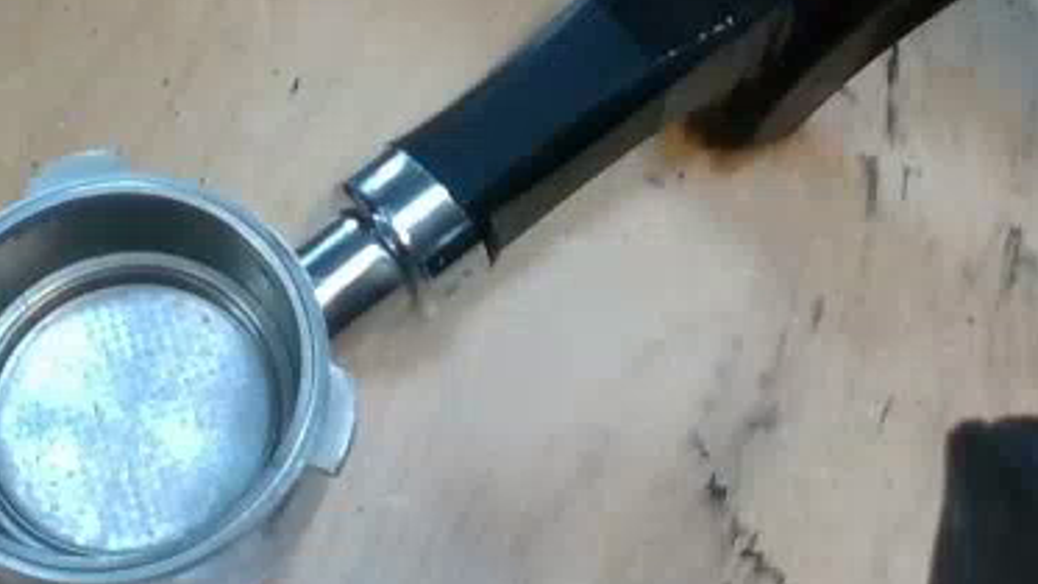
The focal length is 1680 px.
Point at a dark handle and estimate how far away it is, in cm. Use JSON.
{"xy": [683, 18], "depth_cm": 27.1}
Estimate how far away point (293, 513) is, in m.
0.245
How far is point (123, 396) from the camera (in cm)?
25.4
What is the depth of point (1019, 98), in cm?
32.5
